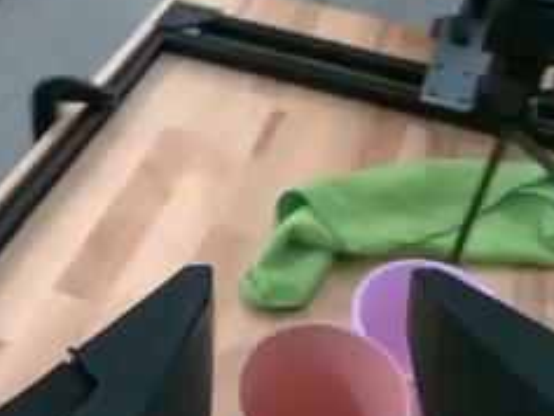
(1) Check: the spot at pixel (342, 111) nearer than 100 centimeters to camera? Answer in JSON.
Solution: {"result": true}
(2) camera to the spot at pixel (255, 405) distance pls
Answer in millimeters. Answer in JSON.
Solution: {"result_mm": 392}
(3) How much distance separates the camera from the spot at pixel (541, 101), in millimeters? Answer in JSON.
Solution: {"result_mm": 778}
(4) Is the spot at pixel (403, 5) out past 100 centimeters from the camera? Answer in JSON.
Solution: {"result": true}
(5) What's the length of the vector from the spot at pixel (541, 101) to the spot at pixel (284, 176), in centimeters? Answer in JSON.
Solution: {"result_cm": 28.6}
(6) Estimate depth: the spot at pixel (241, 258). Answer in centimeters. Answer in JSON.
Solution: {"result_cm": 61.6}
